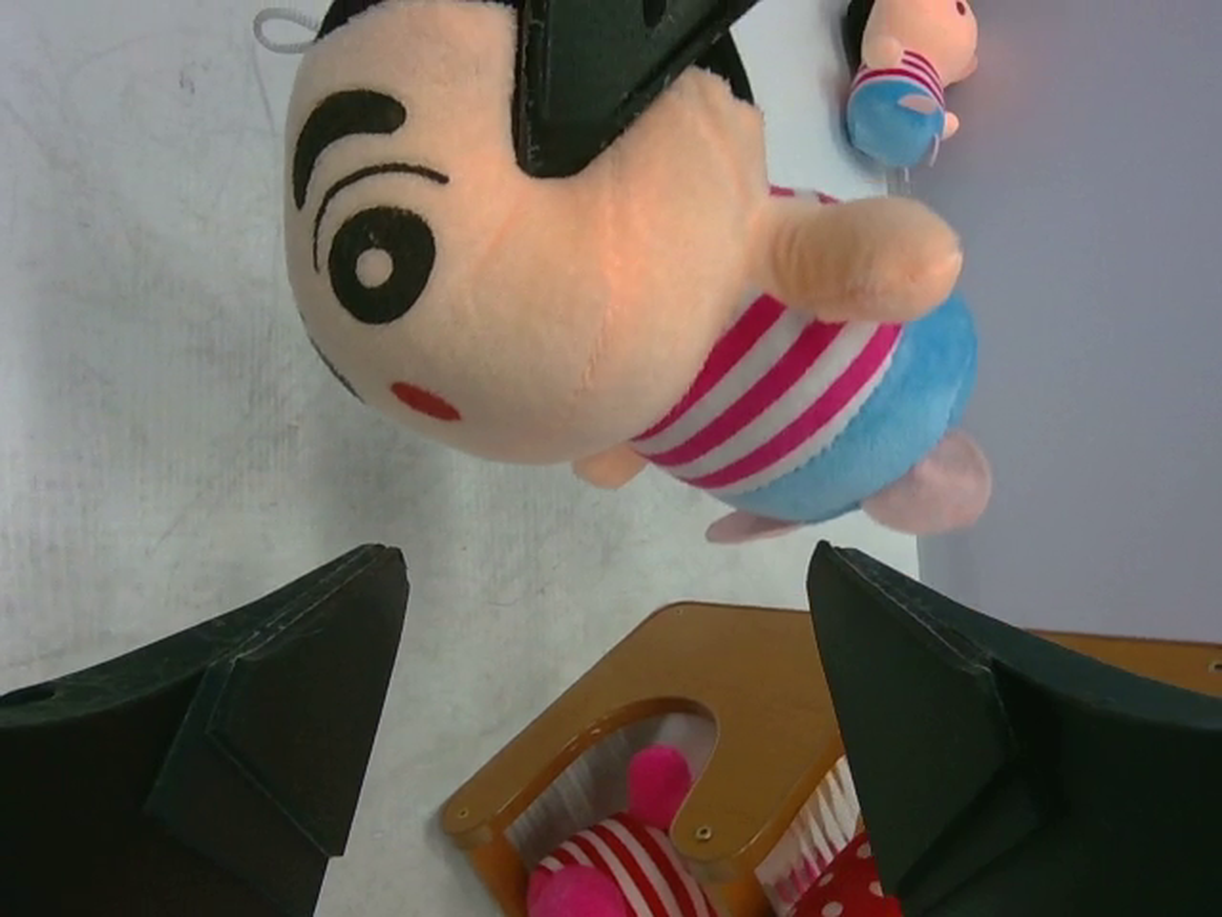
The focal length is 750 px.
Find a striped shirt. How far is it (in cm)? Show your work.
Location: (783, 383)
Edge pixels: (716, 346), (831, 441)
Size in pixels = √((831 − 716)² + (441 − 346)²) = 149 px
Real size ≈ 3.2 cm
Depth = focal length × real size ÷ size in pixels = 750 × 3.2 ÷ 149 = 16.1 cm
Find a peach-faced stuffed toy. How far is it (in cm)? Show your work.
Location: (663, 310)
Edge pixels: (286, 155), (967, 395)
Size in pixels = √((967 − 286)² + (395 − 155)²) = 722 px
Real size ≈ 14.9 cm
Depth = focal length × real size ÷ size in pixels = 750 × 14.9 ÷ 722 = 15.5 cm
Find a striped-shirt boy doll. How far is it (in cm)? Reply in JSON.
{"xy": [909, 48], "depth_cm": 60.2}
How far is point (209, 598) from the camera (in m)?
0.327
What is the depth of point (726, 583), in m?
0.511
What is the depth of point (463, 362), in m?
0.141
